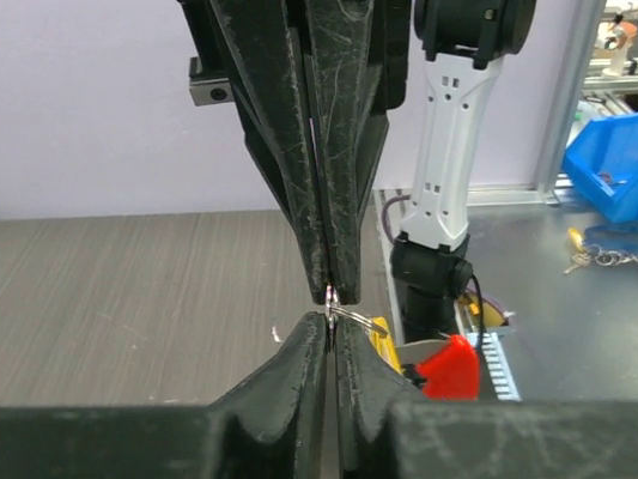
<question>Which lies at the greater depth: the spot at pixel (376, 363) or the spot at pixel (430, 151)?</question>
<answer>spot at pixel (430, 151)</answer>
<question>Which one is more in the foreground, the spot at pixel (596, 192) or the spot at pixel (163, 474)?</question>
<answer>spot at pixel (163, 474)</answer>
<question>depth from camera for the spot at pixel (222, 131)
I need it in millimetres. Number only.</question>
<answer>833</answer>
